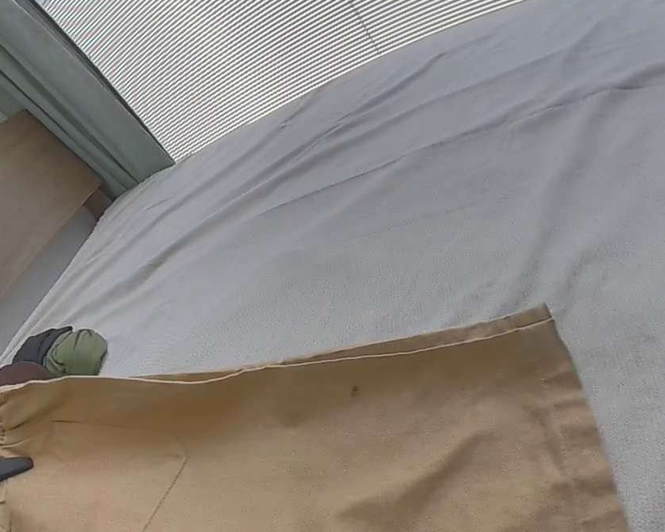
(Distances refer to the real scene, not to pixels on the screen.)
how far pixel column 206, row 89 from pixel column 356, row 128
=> 76.9 cm
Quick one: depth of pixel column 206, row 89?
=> 128.4 cm
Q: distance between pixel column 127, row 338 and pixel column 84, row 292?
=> 34.3 cm
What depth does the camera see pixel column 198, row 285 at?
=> 54.2 cm
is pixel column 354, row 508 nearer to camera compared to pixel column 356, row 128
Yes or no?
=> yes
